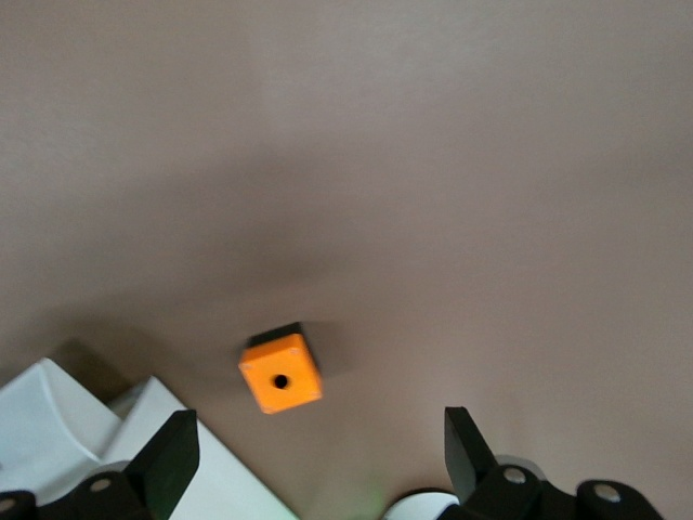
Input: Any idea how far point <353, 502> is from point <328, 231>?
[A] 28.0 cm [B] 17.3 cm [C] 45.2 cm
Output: [C]
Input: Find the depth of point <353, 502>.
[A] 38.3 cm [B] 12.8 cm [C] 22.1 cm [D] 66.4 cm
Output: [D]
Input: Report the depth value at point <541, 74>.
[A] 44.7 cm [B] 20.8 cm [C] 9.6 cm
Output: [A]
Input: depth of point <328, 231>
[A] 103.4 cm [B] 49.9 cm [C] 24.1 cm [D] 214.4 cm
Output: [B]
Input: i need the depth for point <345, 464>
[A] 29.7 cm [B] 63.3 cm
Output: [B]
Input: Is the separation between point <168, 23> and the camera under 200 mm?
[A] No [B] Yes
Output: [A]
